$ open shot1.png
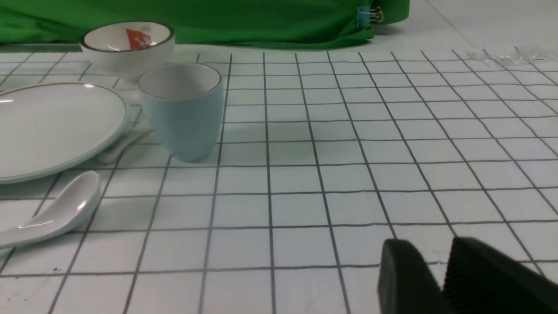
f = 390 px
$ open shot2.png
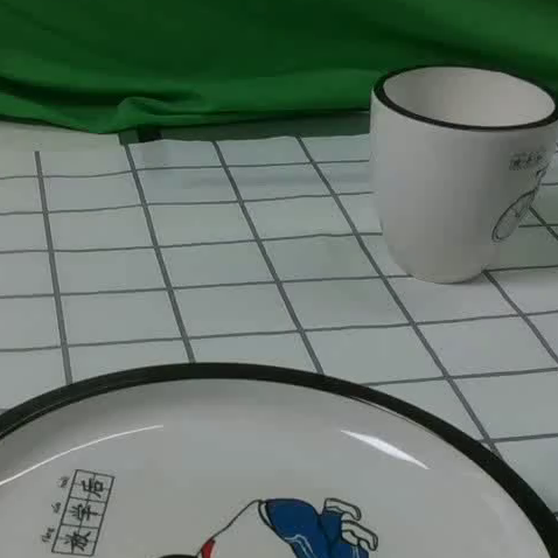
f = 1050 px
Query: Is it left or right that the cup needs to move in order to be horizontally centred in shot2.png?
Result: Left.
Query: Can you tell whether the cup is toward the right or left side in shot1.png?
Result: Left.
